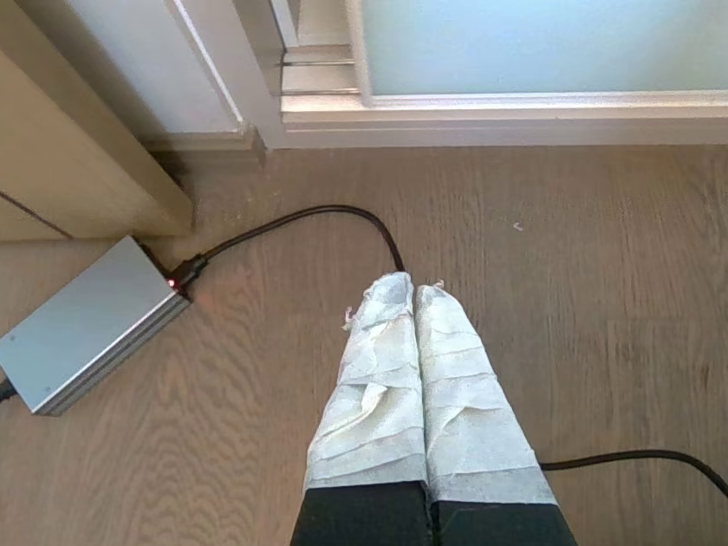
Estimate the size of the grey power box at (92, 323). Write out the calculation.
Physical span ≈ 21.7 cm
Edge pixels: (15, 388), (158, 268)
Span in the image = √((158 − 15)² + (388 − 268)²) = 187 px
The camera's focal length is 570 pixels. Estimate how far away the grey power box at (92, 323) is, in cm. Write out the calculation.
Depth = focal length × physical span ÷ span in the image = 570 × 21.7 ÷ 187 = 66.1 cm
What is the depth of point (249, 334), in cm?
71.2
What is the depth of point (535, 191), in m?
0.723
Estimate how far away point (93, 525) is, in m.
0.674
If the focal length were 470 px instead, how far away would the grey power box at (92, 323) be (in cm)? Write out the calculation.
Depth = focal length × physical span ÷ span in the image = 470 × 21.7 ÷ 187 = 54.5 cm
